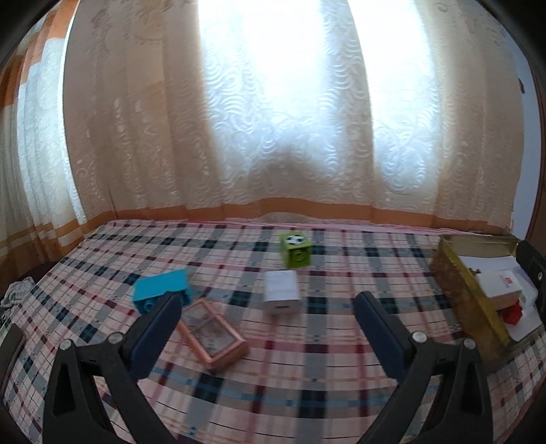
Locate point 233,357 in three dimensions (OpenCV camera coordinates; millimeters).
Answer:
(-28, 102, 150)

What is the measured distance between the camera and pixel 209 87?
0.257 meters

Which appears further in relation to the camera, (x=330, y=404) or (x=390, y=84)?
(x=390, y=84)

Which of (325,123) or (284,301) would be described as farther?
(325,123)

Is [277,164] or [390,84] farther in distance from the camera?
[277,164]

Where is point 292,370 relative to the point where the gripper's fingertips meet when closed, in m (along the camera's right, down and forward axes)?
(0.021, 0.077, 0.013)

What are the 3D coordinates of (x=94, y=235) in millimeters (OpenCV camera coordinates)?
(-418, 3, 379)

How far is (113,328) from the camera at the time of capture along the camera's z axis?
170 millimetres

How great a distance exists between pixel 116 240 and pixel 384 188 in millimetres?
524

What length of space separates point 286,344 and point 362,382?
7.7 cm

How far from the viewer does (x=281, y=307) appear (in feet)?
0.639

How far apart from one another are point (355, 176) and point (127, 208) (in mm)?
494

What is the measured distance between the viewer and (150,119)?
0.305 metres

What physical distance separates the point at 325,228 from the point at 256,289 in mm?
173

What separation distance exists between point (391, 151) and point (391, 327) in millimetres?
313

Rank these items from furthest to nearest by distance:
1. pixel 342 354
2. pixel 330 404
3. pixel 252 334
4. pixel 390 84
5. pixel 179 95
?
pixel 179 95, pixel 390 84, pixel 252 334, pixel 342 354, pixel 330 404

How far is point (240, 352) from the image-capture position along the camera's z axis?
0.154m

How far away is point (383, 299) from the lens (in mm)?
202

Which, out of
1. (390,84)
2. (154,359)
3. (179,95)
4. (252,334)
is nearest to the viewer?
(154,359)

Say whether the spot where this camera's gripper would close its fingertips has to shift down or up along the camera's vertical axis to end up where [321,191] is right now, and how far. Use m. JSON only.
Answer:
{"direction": "up", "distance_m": 0.108}

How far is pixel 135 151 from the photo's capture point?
341 millimetres

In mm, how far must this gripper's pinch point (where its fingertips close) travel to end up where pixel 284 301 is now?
70

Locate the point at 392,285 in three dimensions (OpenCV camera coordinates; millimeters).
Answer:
(154, 63, 218)

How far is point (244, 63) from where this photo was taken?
249mm

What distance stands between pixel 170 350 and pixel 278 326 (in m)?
0.107

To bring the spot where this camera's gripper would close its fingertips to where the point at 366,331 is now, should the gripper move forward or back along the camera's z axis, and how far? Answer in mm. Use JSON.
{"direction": "back", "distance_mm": 43}

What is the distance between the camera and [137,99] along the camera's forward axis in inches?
11.17
